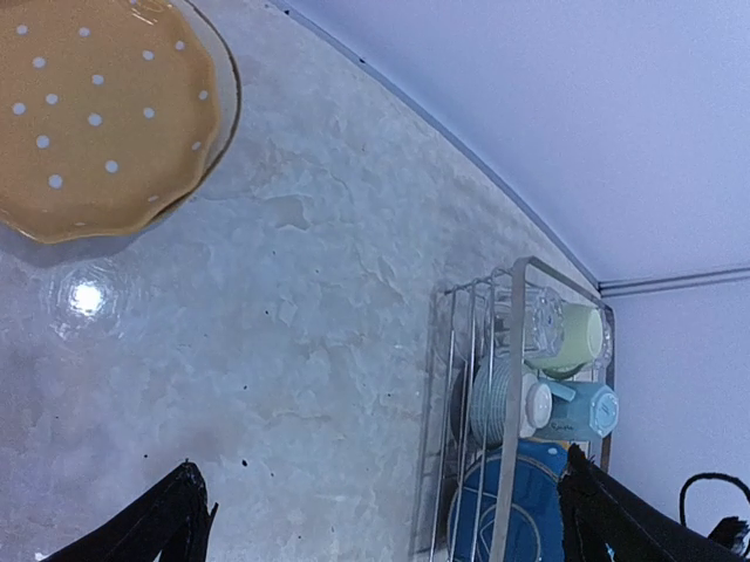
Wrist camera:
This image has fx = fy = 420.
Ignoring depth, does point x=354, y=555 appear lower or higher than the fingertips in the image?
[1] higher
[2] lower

[2]

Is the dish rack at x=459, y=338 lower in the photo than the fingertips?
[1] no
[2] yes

[1]

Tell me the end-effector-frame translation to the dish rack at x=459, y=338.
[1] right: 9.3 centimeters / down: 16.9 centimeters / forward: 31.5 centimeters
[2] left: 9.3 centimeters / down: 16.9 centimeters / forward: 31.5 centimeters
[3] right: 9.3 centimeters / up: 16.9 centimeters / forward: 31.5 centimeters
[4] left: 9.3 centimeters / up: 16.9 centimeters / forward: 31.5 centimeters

[1]

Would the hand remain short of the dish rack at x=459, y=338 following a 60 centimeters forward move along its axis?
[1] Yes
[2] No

[2]

